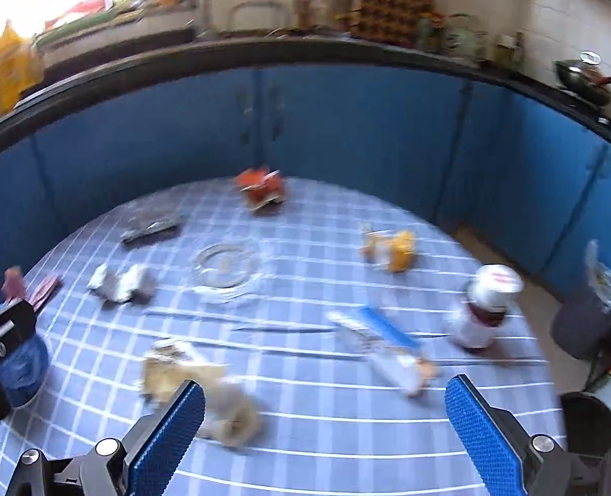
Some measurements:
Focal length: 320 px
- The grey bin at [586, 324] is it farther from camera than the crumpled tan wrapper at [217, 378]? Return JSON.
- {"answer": true}
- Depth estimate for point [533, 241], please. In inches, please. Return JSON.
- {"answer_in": 43.7}
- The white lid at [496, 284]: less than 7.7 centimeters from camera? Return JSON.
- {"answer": false}
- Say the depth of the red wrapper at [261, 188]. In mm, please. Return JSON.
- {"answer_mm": 357}
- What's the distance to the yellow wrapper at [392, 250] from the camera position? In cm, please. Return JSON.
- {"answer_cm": 26.7}
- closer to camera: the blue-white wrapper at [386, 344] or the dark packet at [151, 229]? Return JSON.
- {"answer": "blue-white wrapper"}
